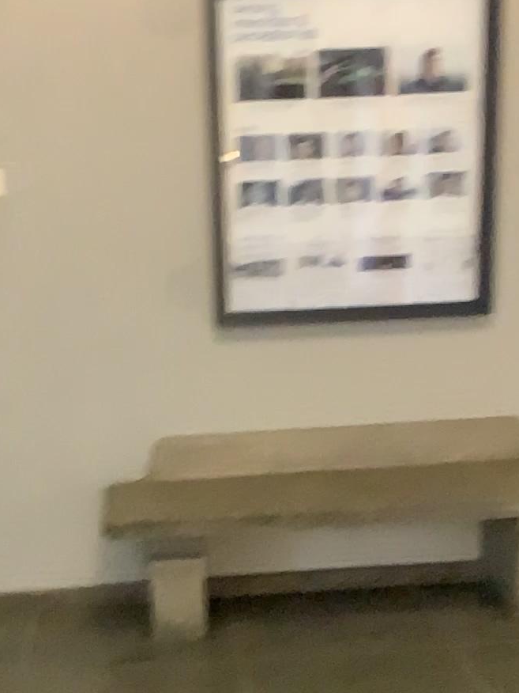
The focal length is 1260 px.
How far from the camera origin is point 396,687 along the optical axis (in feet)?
12.2

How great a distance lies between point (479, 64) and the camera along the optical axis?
4.37 metres

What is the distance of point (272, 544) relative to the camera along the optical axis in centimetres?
433

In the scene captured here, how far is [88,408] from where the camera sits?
440 centimetres

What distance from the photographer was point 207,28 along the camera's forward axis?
4262 millimetres

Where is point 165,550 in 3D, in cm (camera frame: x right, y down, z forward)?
(-31, 67, 411)

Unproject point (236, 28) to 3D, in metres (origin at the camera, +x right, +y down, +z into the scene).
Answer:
(-0.08, -1.03, 4.26)

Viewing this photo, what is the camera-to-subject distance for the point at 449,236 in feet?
14.6

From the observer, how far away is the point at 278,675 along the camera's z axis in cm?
385

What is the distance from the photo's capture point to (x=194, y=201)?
14.3 ft

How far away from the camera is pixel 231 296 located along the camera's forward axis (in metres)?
4.38

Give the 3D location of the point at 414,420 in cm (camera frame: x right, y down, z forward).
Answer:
(56, 27, 455)
